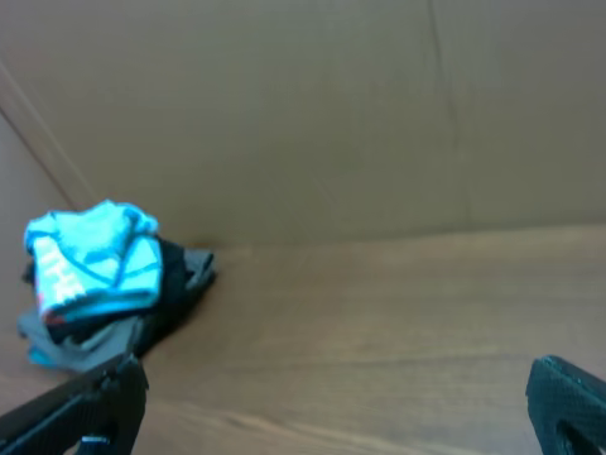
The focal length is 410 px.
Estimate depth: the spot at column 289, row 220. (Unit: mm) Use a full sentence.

The spot at column 289, row 220 appears at a camera distance of 796 mm.

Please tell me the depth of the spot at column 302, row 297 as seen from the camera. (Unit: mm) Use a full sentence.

The spot at column 302, row 297 lies at roughly 655 mm from the camera.

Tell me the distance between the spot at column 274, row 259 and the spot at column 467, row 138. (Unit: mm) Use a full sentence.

From the spot at column 274, row 259 to the spot at column 467, row 138 it is 409 mm.

